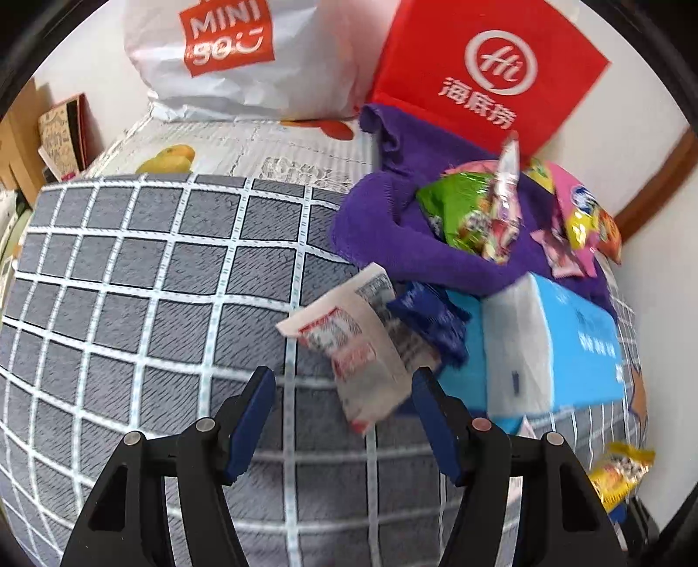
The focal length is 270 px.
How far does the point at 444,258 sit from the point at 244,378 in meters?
0.127

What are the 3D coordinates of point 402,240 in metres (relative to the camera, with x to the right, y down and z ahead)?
(0.032, -0.034, 0.142)

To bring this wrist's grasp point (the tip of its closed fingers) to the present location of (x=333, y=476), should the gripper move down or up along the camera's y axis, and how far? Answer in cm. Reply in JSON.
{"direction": "down", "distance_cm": 5.1}

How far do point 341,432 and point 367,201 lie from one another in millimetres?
127

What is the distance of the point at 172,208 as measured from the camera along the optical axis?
144 mm

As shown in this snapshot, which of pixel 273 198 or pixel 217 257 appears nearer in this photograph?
pixel 217 257

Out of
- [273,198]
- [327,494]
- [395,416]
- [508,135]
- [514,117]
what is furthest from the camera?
[508,135]

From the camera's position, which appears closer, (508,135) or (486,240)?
(486,240)

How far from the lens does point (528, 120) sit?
0.679 ft

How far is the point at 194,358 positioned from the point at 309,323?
0.063m

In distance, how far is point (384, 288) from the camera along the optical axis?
144mm

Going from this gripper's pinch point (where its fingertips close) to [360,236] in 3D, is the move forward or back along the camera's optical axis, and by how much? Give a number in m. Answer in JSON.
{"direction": "forward", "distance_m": 0.022}

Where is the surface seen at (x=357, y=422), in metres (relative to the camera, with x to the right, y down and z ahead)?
(0.006, 0.060, 0.124)

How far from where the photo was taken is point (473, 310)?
180mm

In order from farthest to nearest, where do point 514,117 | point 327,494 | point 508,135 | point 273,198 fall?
point 508,135 → point 514,117 → point 273,198 → point 327,494

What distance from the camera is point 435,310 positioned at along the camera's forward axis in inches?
5.16

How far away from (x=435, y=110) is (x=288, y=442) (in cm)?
33.8

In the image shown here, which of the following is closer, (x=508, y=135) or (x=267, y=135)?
(x=267, y=135)

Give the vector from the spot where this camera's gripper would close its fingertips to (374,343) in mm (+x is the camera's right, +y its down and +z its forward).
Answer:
(15, -15, -2)

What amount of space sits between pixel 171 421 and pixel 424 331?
0.437 ft

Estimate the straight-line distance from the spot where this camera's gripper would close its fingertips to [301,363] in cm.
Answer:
2.2

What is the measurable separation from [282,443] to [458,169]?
247mm

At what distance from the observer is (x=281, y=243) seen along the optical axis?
0.157 metres

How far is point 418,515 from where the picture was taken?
0.110 metres

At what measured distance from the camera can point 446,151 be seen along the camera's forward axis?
26.5 cm

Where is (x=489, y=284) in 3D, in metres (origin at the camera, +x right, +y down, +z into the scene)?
(0.098, -0.012, 0.163)

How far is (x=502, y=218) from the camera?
6.74 inches
